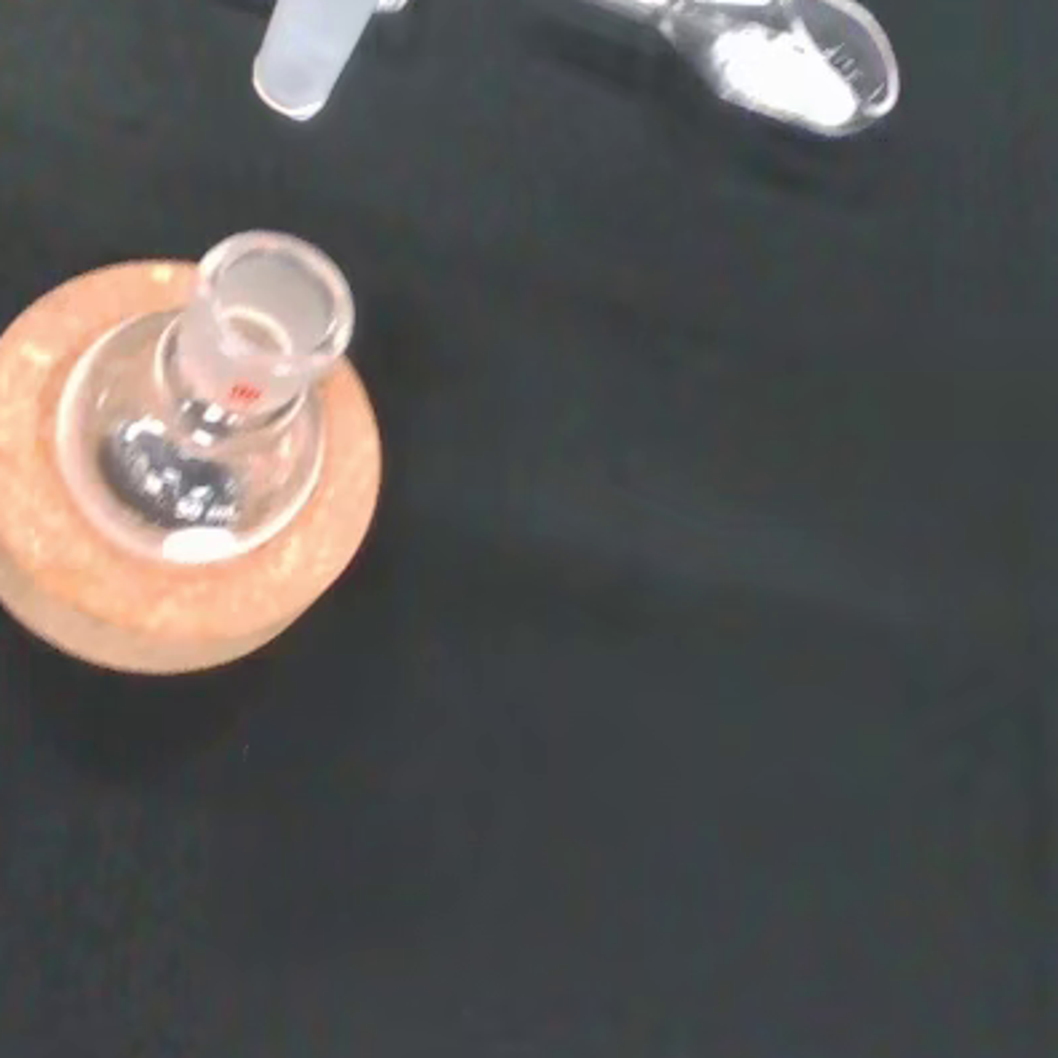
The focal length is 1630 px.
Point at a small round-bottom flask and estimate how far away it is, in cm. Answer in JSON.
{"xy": [188, 420], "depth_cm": 29.3}
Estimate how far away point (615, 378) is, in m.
0.40
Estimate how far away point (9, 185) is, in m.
0.35
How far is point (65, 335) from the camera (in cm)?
31.0
